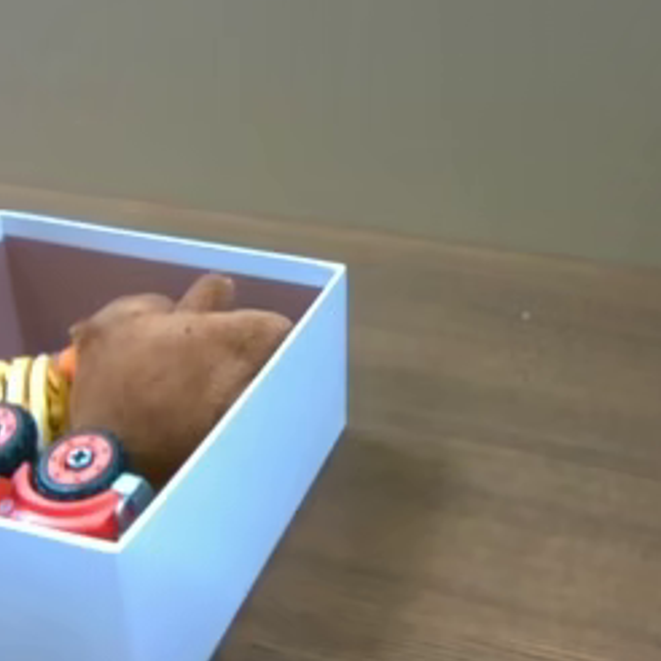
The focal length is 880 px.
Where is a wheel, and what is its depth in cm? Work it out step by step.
Location: (81, 466)
Opposite edges: (38, 464), (122, 464)
Apparent size = 122 - 38 = 84 px
True size ≈ 3.0 cm
Depth = focal length × true size / apparent size = 880 × 3.0 / 84 = 31.4 cm
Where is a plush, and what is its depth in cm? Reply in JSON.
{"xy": [165, 358], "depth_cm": 35.1}
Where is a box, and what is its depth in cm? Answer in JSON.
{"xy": [106, 611], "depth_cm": 24.6}
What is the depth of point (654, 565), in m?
0.36
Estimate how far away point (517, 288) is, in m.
0.59
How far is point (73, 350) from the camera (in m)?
0.41
